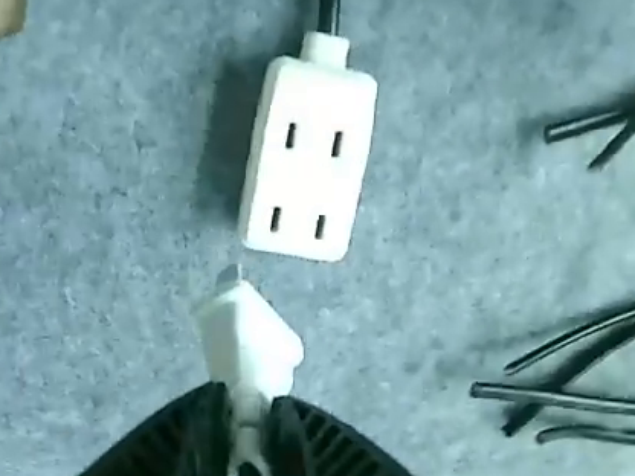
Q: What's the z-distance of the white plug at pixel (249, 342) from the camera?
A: 5 in, roughly.
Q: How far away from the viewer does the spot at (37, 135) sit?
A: I'd estimate 7 in.
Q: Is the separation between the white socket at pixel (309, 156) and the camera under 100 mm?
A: No.
